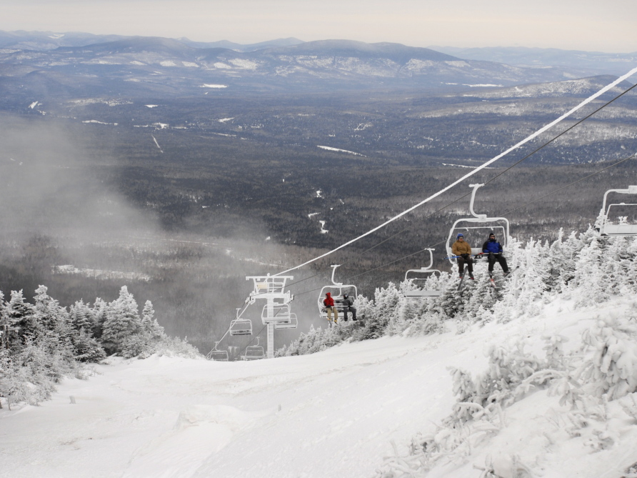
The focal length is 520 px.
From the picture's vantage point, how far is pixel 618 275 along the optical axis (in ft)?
54.0

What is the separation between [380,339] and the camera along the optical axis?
32.4 metres

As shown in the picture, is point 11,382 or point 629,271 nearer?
point 629,271

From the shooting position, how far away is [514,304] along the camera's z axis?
21433 millimetres

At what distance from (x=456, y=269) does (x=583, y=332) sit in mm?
23989

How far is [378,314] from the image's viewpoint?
3801cm

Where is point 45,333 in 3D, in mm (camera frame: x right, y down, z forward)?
(-17390, 6006, 33252)

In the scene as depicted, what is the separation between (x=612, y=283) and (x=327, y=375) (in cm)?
933

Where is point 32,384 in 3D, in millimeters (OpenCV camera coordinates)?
(-12290, 6232, 22442)

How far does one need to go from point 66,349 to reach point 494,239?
1082 inches

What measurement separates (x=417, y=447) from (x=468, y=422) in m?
0.73

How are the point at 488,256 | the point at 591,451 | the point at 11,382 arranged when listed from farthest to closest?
the point at 11,382
the point at 488,256
the point at 591,451

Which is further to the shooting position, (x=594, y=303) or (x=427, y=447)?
(x=594, y=303)

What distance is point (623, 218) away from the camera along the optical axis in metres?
16.3

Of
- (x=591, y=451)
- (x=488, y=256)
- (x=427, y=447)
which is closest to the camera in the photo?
(x=591, y=451)

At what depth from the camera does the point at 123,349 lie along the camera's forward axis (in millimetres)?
37888

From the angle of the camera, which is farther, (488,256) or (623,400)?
(488,256)

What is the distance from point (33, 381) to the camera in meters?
22.8

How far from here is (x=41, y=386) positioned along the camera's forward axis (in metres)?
21.6

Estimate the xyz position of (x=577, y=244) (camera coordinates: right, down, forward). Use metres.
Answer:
(13.13, 0.29, 26.58)

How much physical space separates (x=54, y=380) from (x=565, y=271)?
24571 mm

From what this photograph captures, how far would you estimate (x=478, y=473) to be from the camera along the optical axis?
16.9 feet

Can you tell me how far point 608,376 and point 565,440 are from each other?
84 cm
